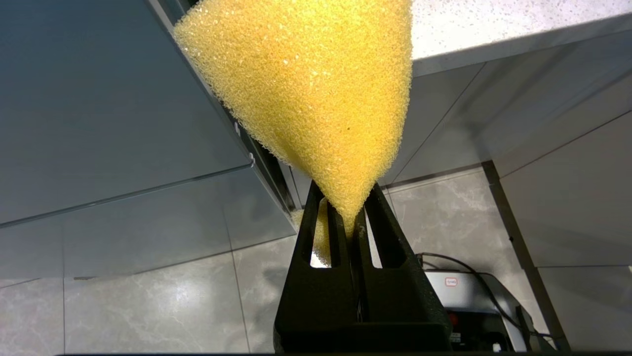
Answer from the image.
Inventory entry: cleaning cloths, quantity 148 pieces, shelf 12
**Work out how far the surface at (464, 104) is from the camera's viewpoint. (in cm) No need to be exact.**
53

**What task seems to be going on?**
Picking up or moving a sponge

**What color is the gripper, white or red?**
Black

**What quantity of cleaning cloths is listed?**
148 pieces

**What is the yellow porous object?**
A sponge

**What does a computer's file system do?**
It organizes how data is stored and retrieved on a storage device.

